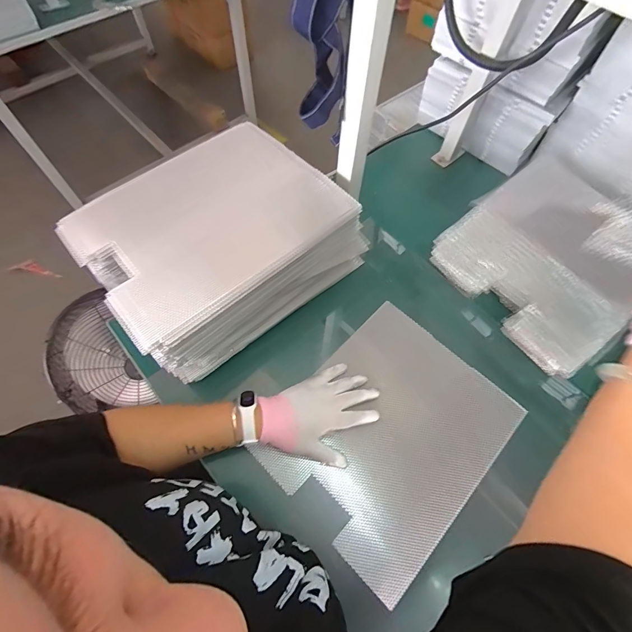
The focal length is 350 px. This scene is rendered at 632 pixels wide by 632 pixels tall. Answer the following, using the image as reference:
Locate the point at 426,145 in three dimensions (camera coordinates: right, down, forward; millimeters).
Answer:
(248, -382, 779)

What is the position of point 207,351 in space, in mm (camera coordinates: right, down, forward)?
(-152, 49, 484)

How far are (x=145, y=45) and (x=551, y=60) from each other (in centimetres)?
234.2

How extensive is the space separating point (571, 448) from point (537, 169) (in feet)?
1.75

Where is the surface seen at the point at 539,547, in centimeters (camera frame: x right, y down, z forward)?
(18.0, 18.6, 27.9)

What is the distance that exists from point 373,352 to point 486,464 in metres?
0.23

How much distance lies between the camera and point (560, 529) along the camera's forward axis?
0.912ft

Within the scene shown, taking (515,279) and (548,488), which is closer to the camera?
(548,488)

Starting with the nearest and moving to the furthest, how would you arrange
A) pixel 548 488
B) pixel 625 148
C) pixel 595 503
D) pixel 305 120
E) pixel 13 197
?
pixel 595 503 → pixel 548 488 → pixel 305 120 → pixel 625 148 → pixel 13 197

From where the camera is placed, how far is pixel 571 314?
1.721 ft

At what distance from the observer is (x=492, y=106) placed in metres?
0.67

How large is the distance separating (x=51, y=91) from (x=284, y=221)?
7.104ft

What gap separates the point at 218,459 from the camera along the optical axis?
54.4 centimetres

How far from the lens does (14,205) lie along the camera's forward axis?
5.077ft

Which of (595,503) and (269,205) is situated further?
(269,205)

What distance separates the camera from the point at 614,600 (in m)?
0.24

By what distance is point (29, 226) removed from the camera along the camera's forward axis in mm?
1604

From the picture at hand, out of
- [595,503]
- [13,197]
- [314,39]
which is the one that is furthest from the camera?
[13,197]

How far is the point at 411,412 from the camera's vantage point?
1.790 ft

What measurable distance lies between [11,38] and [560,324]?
145.8 centimetres

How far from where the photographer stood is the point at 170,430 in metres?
0.44

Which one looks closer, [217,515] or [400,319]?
[217,515]

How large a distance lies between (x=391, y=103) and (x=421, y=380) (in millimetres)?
1161
